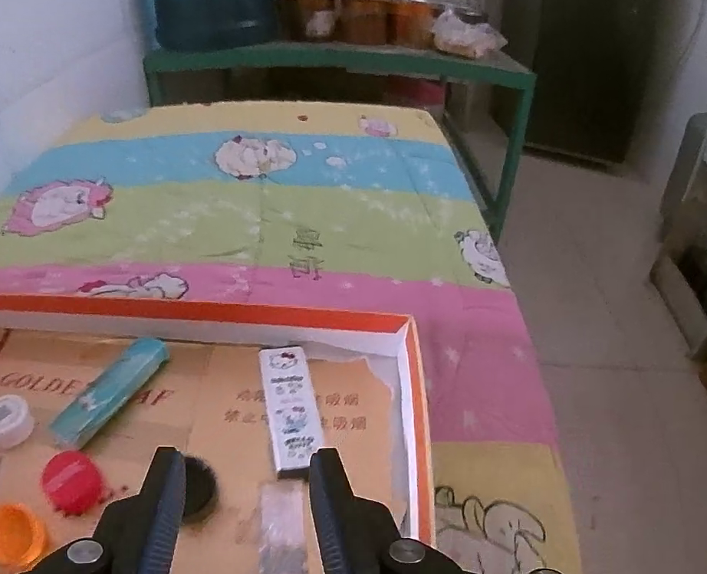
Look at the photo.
1. How far away does point (207, 20) sit from the point where this was shot? (in millimeters) A rough figure will do. Tell me briefly.
That's 833 mm.
2. For this image, determine the depth of point (120, 244). (in millimeters) A rough figure will do. Tell me briefly.
It's about 338 mm away.
3. I'm trying to tell which is farther from the camera, point (279, 145) or point (87, 430). Tell me briefly.
It would be point (279, 145).
4. Is it the case that point (190, 460) is closer to the camera than point (522, 441)?
Yes.
5. I want to know how far point (463, 99) is from the camera. (in millimeters) A rough figure will do. Tell me briefly.
I'd say 1947 mm.
